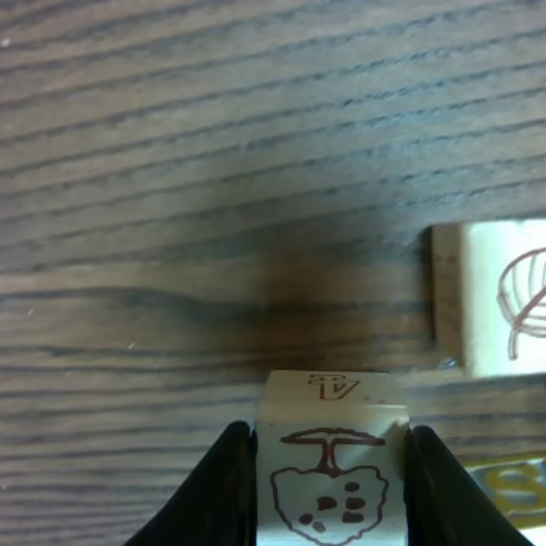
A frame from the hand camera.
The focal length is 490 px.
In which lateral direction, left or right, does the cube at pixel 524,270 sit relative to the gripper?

right

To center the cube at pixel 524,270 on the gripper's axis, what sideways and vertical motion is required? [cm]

right by 3.4; up by 3.2

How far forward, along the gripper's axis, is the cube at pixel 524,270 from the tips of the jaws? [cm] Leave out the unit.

1.4

